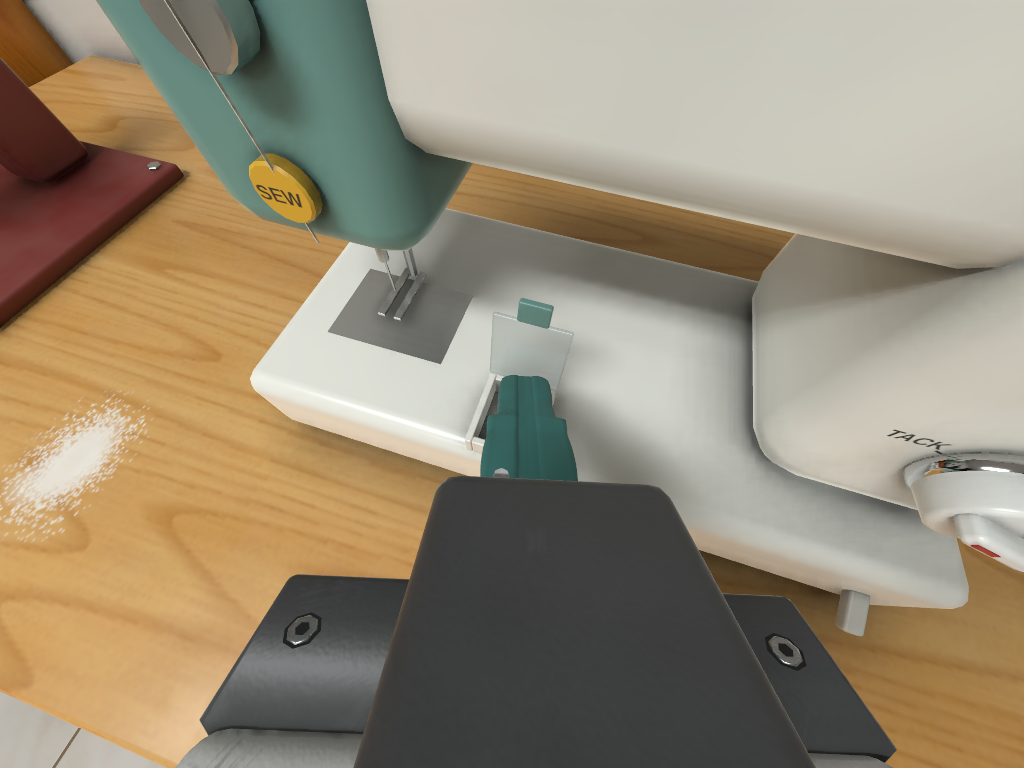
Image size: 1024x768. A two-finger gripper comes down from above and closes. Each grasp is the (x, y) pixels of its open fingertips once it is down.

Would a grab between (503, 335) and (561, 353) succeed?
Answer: Yes

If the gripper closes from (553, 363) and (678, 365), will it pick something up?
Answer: No

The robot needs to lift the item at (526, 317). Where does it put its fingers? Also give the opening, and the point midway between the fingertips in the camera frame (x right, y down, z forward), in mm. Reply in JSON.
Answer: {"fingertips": [[470, 338], [593, 349]], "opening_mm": 64, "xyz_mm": [10, -21, 194]}

